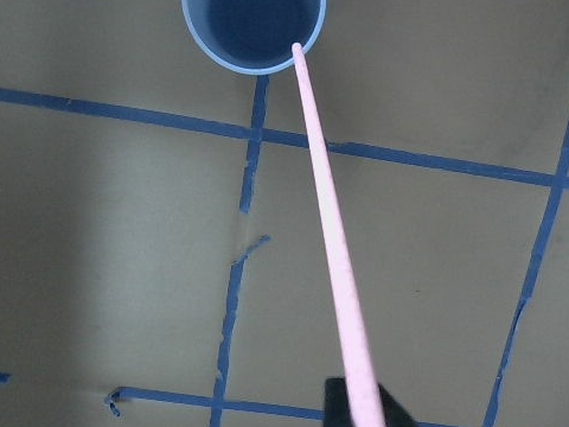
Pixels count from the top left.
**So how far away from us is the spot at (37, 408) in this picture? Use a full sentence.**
From the viewpoint of this photo, the spot at (37, 408) is 48.7 cm away.

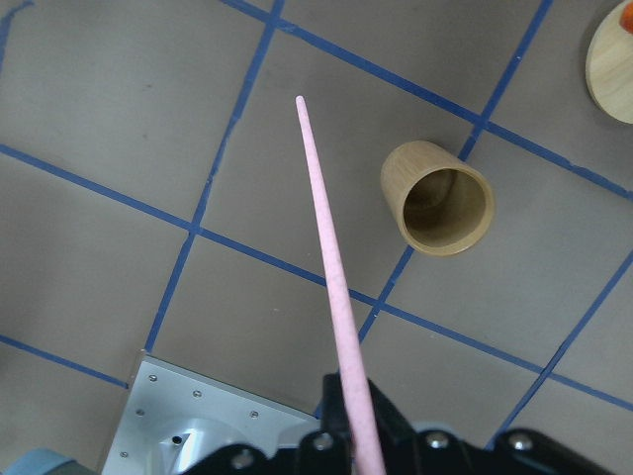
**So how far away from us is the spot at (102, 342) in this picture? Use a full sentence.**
From the viewpoint of this photo, the spot at (102, 342) is 58.0 cm away.

